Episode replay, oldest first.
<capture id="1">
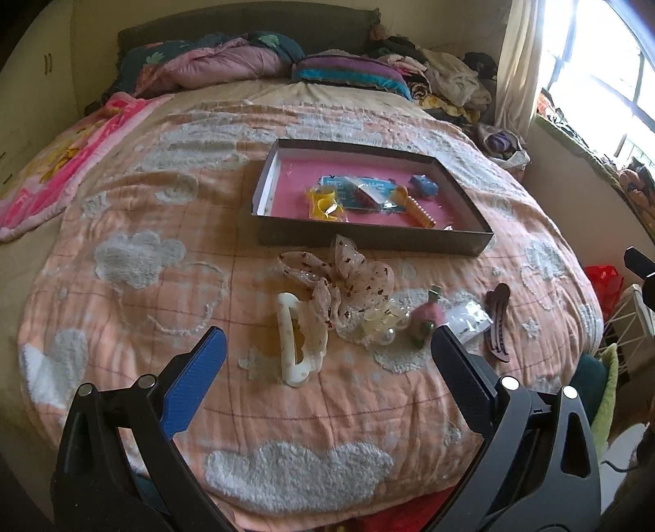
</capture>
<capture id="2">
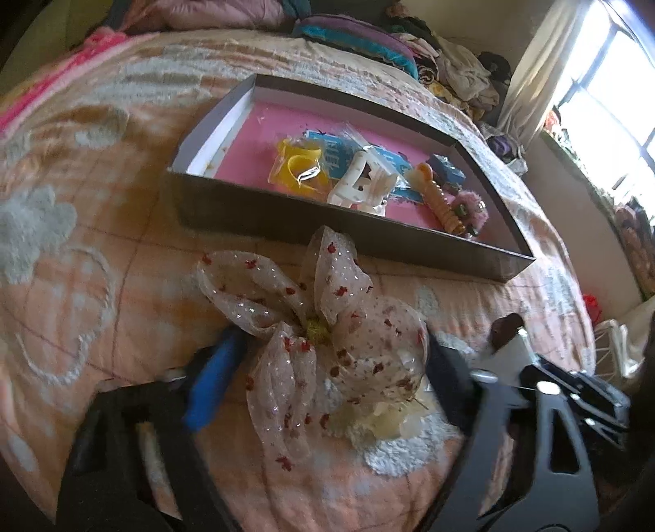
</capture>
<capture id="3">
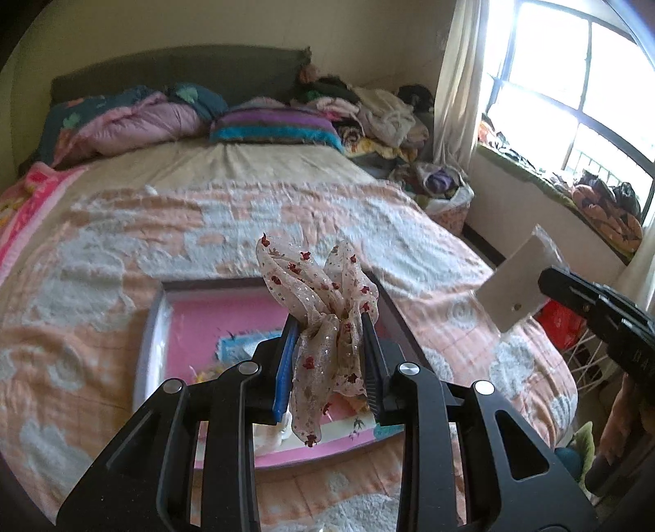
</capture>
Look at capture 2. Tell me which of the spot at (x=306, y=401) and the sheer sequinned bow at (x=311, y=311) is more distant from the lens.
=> the sheer sequinned bow at (x=311, y=311)
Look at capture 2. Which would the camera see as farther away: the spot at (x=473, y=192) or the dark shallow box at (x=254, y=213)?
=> the spot at (x=473, y=192)
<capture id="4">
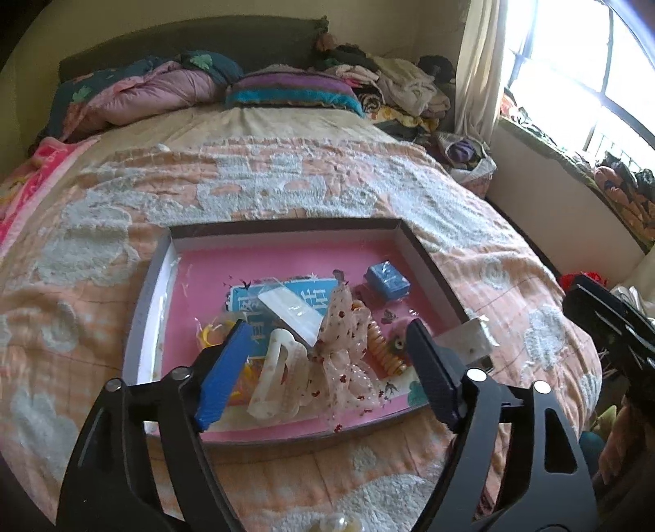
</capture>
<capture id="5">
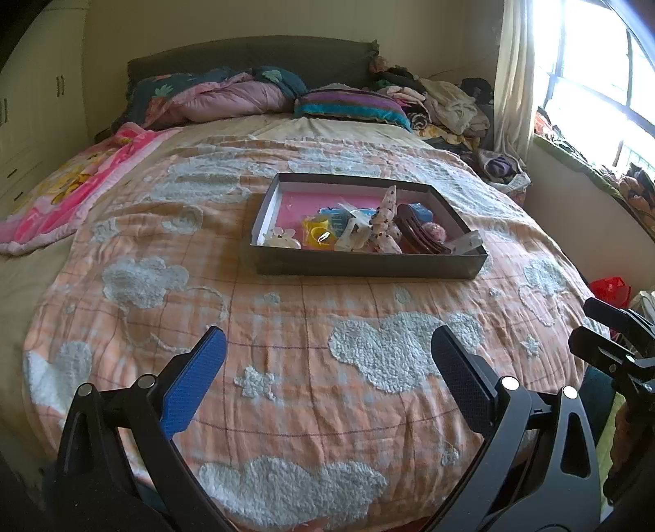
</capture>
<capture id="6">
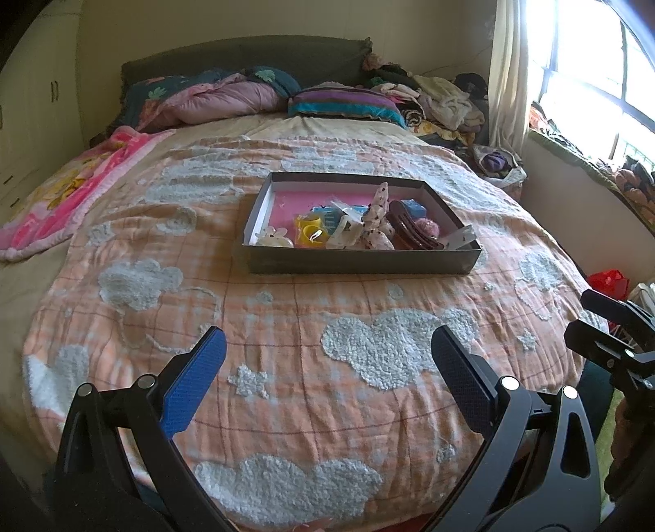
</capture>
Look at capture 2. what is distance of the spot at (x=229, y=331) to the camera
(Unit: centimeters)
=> 9.7 cm
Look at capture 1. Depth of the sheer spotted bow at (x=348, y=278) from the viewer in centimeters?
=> 22.7 cm
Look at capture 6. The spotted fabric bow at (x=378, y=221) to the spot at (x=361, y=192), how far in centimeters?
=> 18.2 cm
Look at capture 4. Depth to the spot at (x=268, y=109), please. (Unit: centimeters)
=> 86.2 cm
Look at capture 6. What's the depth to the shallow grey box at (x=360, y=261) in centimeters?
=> 28.3 cm
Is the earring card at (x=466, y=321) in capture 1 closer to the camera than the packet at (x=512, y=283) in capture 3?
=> no
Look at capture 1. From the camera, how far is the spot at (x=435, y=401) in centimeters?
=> 18.5 cm
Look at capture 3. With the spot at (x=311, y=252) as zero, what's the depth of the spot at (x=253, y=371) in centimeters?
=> -36.6 cm
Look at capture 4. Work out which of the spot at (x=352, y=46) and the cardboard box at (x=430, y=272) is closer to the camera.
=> the cardboard box at (x=430, y=272)
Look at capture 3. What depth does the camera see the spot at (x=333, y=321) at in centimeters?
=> 10.8 cm
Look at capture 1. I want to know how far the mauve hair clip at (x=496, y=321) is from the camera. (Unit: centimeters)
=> 23.7 cm
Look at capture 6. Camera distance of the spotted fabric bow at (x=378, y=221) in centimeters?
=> 29.8 cm
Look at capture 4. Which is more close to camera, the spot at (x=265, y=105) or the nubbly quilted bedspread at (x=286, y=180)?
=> the nubbly quilted bedspread at (x=286, y=180)
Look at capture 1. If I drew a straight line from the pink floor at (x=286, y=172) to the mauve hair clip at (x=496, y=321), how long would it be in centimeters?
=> 36.6 cm
